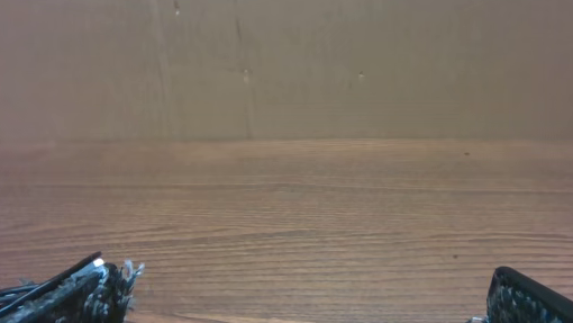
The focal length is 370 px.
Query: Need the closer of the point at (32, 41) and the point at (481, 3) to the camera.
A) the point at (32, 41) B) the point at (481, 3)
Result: B)
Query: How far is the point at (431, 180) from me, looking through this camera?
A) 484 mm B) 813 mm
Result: A)
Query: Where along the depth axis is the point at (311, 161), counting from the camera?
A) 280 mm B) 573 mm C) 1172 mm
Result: B)
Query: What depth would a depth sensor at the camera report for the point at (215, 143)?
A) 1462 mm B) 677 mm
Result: B)
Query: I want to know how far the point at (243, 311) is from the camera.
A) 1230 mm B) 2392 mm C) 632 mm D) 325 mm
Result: D)
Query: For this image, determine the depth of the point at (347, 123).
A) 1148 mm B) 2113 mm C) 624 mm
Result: C)
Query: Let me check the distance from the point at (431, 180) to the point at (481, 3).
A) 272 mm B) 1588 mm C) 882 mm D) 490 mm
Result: A)
